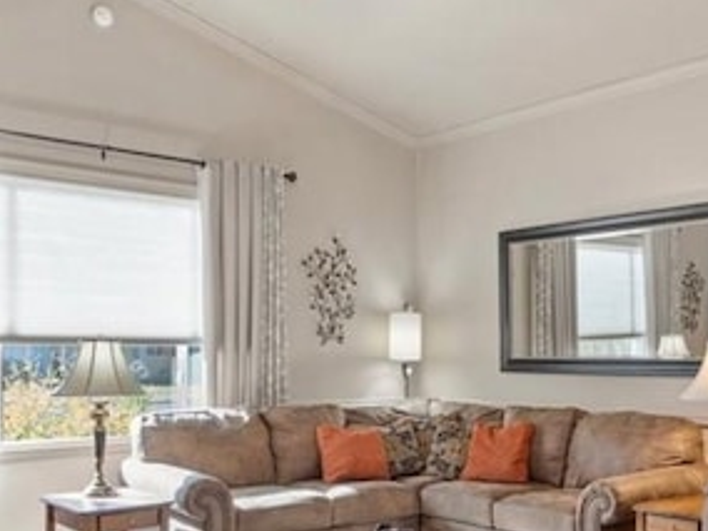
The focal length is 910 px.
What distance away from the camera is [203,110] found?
5.92 meters

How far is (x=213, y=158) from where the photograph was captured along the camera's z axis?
5.92 meters

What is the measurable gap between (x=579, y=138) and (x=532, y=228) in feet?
2.16

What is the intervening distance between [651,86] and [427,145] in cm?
199

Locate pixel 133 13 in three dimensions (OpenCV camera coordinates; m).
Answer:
(-1.28, -1.47, 5.66)

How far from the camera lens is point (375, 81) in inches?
244

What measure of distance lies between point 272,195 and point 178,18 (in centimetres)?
119

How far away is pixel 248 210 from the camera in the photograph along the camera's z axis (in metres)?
5.91

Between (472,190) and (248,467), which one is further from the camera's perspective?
(472,190)

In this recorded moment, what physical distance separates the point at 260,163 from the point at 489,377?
6.97ft

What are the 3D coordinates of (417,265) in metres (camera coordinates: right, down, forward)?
(0.49, 0.01, 6.88)

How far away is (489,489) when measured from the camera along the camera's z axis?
4.90 meters

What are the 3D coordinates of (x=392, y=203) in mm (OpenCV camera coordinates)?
(300, -451, 6797)

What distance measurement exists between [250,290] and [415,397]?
164cm

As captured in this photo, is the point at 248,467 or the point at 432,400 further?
the point at 432,400

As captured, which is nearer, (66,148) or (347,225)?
(66,148)

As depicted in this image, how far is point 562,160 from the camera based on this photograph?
19.1ft

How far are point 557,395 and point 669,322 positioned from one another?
0.96m

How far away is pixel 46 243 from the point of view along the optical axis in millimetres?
5287

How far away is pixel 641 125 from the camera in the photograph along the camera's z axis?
5345 millimetres

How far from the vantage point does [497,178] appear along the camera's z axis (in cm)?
628
